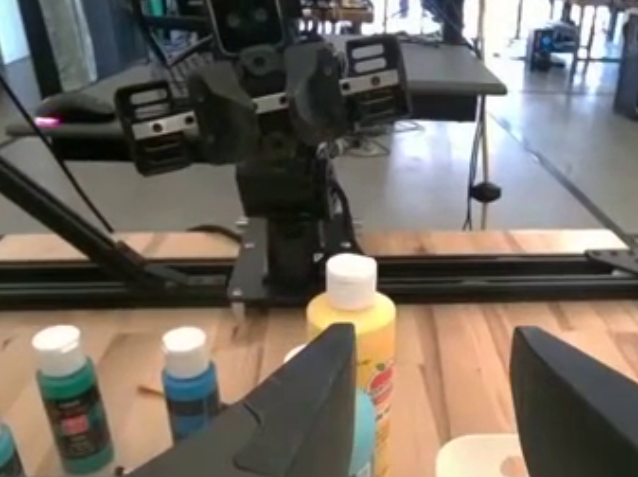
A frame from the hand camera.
Input: Does the yellow bottle at pixel <349, 303> lie closer than 14 cm to the tips of the claw?
Output: no
Input: Does the teal bottle at pixel <69, 383> lie closer than 47 cm to the tips of the claw?
Output: yes
